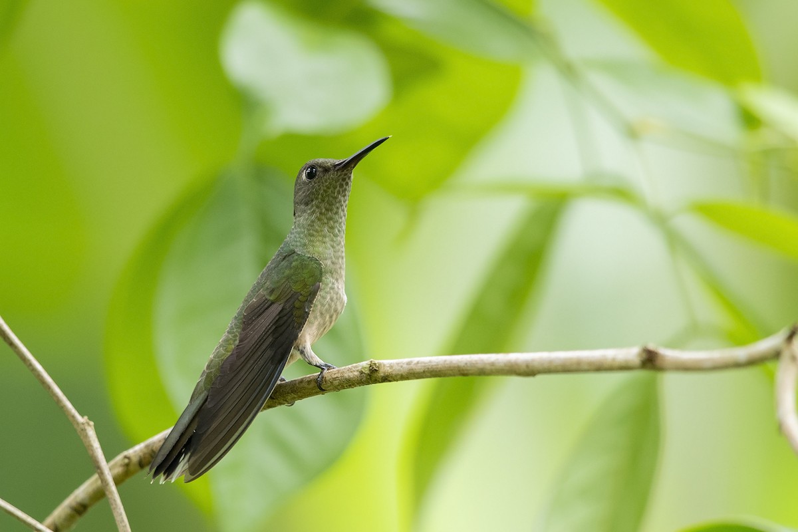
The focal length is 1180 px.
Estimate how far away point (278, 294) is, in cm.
33.4
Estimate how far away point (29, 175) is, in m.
0.591
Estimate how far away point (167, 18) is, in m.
0.578
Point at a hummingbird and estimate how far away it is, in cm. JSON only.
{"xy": [268, 325], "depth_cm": 32.1}
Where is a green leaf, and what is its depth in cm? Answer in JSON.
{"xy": [138, 336], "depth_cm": 44.4}
